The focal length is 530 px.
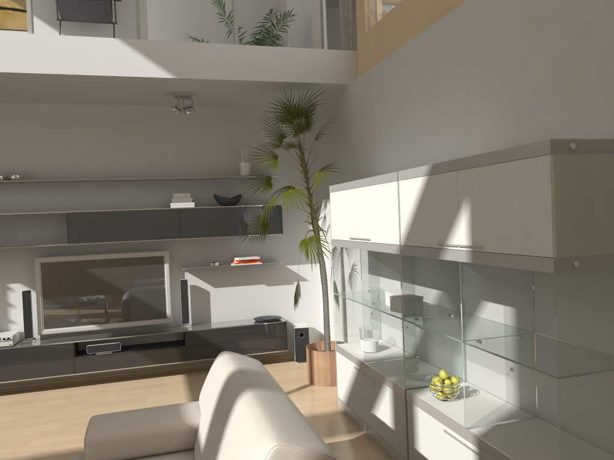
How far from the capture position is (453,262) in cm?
313

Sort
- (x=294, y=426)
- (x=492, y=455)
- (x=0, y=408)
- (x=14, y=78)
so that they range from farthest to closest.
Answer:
1. (x=0, y=408)
2. (x=14, y=78)
3. (x=492, y=455)
4. (x=294, y=426)

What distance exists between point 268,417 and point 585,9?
6.71 feet

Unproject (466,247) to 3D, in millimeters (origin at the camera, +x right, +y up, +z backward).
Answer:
(714, -77, -2384)

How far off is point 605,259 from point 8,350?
15.7 ft

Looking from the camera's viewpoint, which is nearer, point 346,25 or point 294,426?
point 294,426

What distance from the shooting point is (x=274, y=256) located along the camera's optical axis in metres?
5.73

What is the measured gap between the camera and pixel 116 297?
5.20 m

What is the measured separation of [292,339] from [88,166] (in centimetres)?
275

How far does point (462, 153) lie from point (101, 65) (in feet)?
9.46

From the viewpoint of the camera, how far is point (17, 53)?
13.2ft

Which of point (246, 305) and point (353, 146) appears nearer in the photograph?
point (353, 146)

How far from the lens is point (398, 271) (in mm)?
3701

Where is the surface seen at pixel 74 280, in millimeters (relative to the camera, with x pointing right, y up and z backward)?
(-2224, -479, -5089)

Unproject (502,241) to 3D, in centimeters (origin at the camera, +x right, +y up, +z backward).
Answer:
(79, -4, -215)

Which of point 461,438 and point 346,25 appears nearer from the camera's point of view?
point 461,438

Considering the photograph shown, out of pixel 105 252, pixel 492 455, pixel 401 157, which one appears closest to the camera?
pixel 492 455

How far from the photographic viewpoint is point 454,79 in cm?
315

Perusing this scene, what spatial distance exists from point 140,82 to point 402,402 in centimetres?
326

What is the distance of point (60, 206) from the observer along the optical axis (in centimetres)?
513

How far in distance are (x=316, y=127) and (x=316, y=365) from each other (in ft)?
8.22

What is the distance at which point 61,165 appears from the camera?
5.13 metres

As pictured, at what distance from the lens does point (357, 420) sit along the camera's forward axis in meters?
3.83
